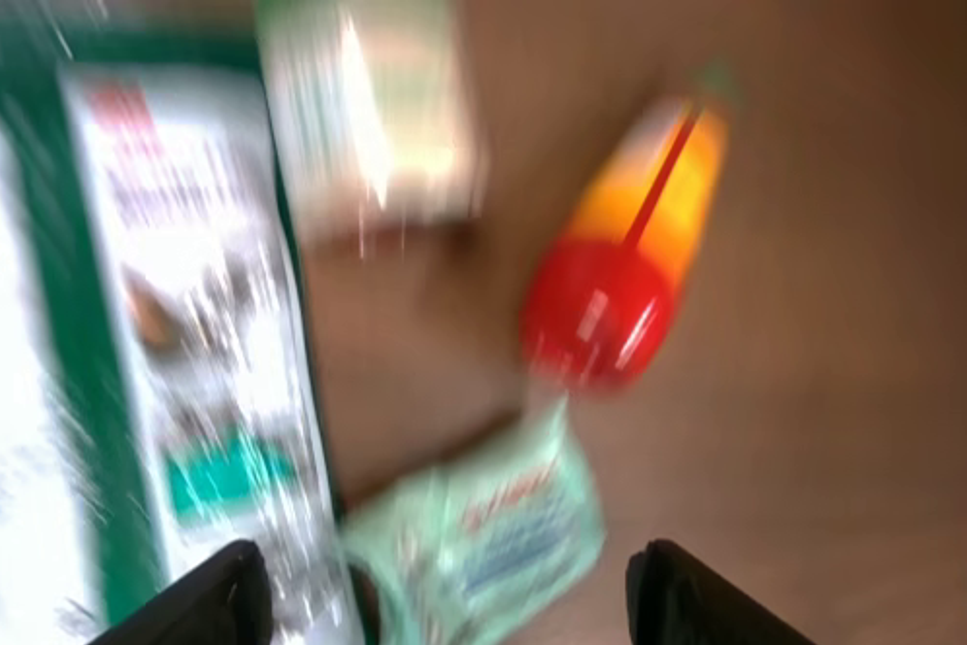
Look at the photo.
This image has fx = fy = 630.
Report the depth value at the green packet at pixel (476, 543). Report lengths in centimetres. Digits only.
23.0

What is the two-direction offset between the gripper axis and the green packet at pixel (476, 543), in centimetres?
0.7 right; 9.2 down

